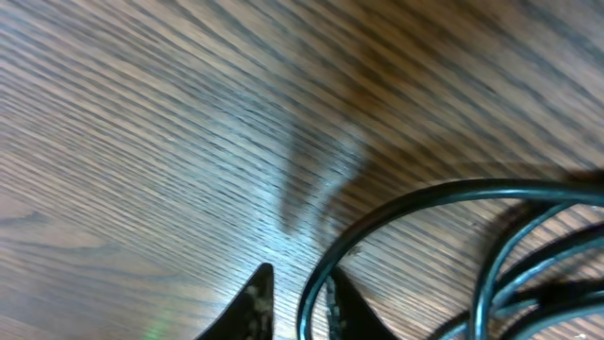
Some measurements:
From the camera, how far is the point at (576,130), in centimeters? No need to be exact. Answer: 7 centimeters
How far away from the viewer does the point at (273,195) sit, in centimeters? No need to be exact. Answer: 10 centimeters
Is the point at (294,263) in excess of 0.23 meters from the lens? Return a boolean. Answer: false
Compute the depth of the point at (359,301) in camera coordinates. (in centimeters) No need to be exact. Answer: 7 centimeters
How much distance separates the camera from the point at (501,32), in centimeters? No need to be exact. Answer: 6 centimeters
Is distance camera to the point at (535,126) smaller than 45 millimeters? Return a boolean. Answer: false
